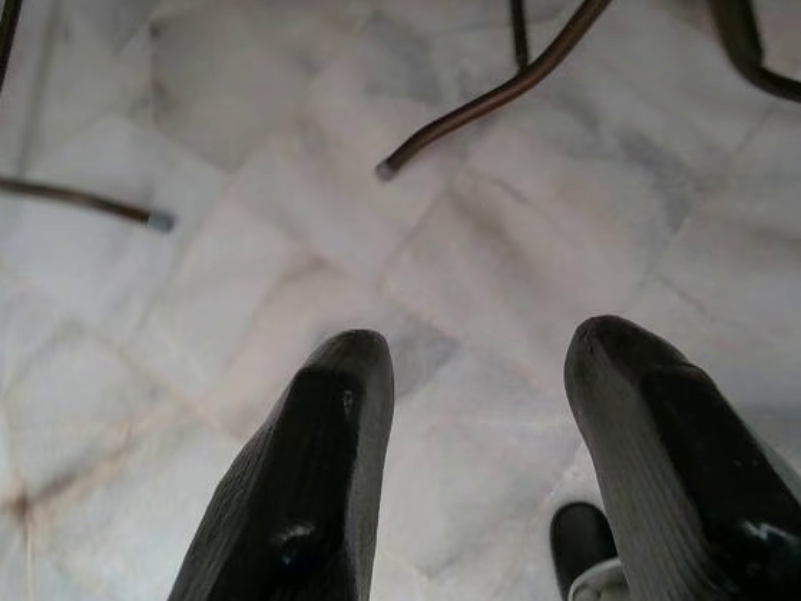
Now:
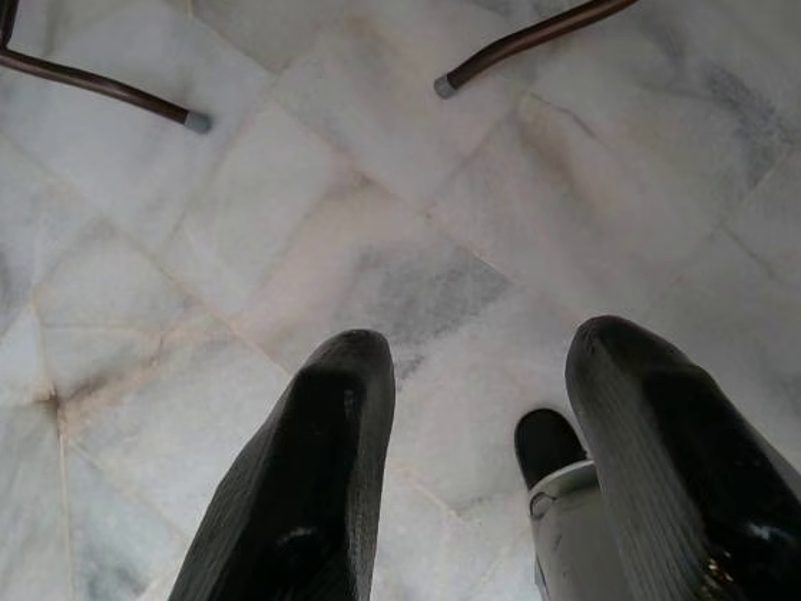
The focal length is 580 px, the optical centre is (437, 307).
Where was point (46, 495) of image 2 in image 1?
out of view
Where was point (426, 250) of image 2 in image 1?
[379, 320]
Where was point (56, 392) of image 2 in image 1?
[24, 494]
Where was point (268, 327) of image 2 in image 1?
[233, 409]
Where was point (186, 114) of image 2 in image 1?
[148, 216]
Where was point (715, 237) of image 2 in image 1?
[647, 282]
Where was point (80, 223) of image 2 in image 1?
[50, 326]
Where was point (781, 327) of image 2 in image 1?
[719, 361]
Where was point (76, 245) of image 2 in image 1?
[46, 348]
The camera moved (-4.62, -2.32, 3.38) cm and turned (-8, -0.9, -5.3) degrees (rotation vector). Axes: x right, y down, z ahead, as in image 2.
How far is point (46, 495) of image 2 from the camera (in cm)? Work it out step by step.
Match in image 1: out of view, so can't triangulate
Depth: about 74.0 cm
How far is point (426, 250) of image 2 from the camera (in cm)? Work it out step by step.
Match in image 1: (379, 320)
Lens distortion: small
With the camera's turn undone = (379, 320) rotated by (8, 0.9, 5.3) degrees = (391, 234)
Disparity in x = 391 - 426 = -35 px
Pixels from centre = 391 - 437 = -46 px
Depth = (focal length * move right - pixels from centre * move ahead) / disparity = (580 * (-4.62) - (-46) * 3.38) / (-35) = (-2679.6 - (-155.48)) / (-35) = -2524.12 / (-35) = 72.1 cm
